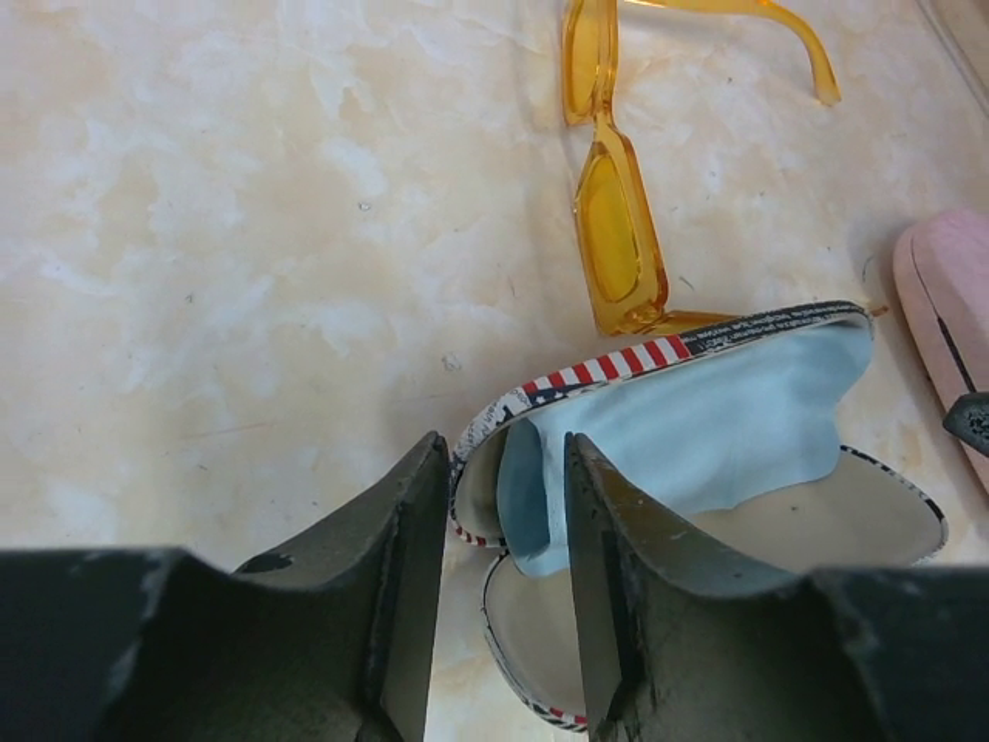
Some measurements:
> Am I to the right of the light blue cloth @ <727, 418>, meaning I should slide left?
no
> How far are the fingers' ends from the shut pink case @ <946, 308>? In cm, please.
21.6 centimeters
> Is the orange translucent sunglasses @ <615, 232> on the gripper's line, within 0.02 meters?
no
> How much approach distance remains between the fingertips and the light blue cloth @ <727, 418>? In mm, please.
38 millimeters
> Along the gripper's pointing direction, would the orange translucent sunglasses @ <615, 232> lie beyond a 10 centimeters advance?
no
